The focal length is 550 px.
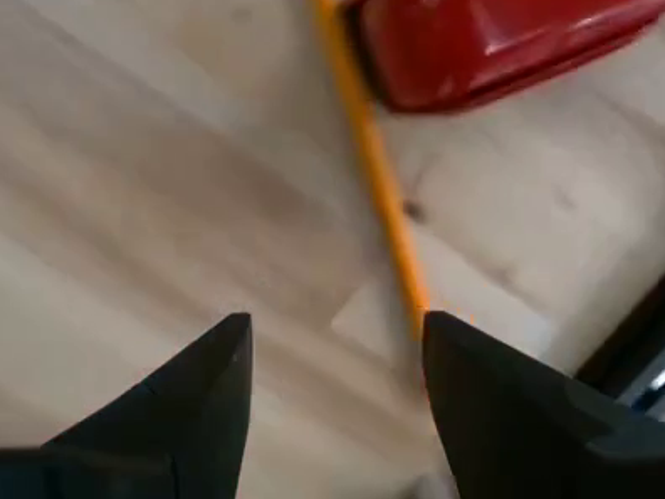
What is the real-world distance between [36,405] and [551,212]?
0.619 ft

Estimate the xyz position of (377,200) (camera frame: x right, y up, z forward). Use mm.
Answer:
(14, 16, 177)

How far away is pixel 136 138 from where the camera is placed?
16.1 cm

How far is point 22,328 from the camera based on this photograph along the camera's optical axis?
172mm

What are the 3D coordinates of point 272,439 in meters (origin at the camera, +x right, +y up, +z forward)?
(-0.022, -0.069, 0.197)

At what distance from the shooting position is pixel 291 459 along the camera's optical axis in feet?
0.66

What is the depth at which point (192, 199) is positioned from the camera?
0.17m

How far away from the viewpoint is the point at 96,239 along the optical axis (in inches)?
6.60

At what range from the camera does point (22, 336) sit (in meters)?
0.17

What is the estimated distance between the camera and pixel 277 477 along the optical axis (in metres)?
0.20

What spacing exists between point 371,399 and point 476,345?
0.382ft

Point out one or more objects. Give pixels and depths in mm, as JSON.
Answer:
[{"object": "orange pencil", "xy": [370, 165], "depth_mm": 174}]

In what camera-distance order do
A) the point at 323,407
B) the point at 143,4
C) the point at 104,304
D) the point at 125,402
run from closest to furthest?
the point at 125,402 < the point at 143,4 < the point at 104,304 < the point at 323,407

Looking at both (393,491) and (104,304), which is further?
(393,491)

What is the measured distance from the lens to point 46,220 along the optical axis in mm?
163

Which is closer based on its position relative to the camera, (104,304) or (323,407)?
(104,304)

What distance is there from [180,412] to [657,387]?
18.1 cm

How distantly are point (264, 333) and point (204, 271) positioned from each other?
0.03 meters
